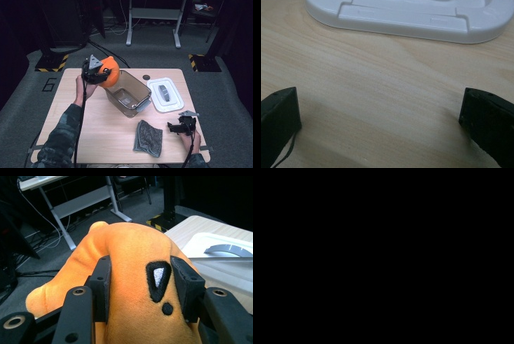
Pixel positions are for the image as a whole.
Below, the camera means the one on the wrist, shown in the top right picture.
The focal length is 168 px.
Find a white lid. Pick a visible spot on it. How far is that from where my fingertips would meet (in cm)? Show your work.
Where the fingertips would meet: pixel (377, 92), depth: about 11.2 cm
White lid: pixel (409, 11), depth: about 12.5 cm
Ahead = object depth - fingertip depth = 12.5 - 11.2 = 1.3 cm
Right of the fingertips: about 2.5 cm
Down from the fingertips: about -6.0 cm
Distance = sqrt(ahead^2 + right^2 + down^2) = sqrt(1.3^2 + 2.5^2 + (-6.0)^2) = 6.6 cm
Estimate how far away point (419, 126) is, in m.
0.10
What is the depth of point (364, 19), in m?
0.12
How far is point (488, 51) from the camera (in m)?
0.12
